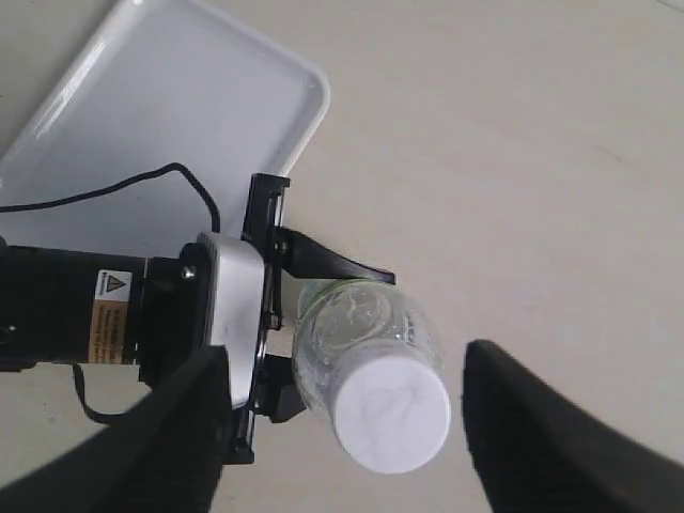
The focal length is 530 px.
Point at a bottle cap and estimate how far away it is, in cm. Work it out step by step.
Pixel: (390, 408)
Opposite edges: (333, 421), (446, 390)
Span in the image = √((446 - 333)² + (421 - 390)²) = 117 px
Physical span ≈ 3.8 cm
Depth = focal length · physical span / span in the image = 530 · 3.8 / 117 = 17.2 cm
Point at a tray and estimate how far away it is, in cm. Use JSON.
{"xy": [172, 82], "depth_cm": 41.7}
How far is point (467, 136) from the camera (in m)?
0.41
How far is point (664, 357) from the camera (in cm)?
39.3
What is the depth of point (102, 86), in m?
0.42
